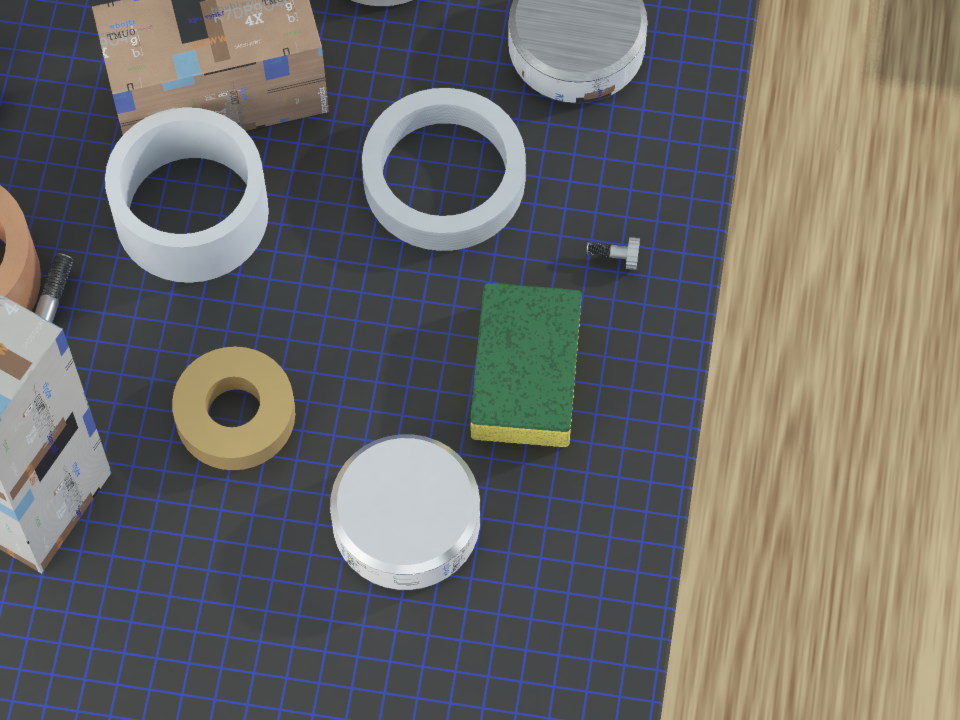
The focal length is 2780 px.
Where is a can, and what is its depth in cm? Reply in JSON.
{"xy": [405, 511], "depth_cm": 157.1}
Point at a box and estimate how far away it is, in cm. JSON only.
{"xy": [213, 59], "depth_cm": 163.7}
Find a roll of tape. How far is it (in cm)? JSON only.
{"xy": [441, 112], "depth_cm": 169.8}
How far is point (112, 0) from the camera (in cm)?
174.7
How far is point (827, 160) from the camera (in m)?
2.512
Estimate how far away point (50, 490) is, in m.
1.537
